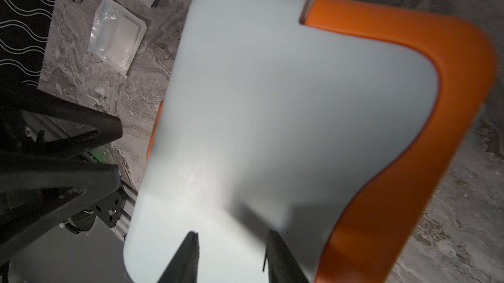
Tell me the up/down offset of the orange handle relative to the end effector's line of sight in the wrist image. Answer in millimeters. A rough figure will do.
up: 63 millimeters
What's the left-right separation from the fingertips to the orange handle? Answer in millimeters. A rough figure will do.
right: 88 millimeters
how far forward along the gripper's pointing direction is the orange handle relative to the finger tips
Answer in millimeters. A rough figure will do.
~13 millimeters
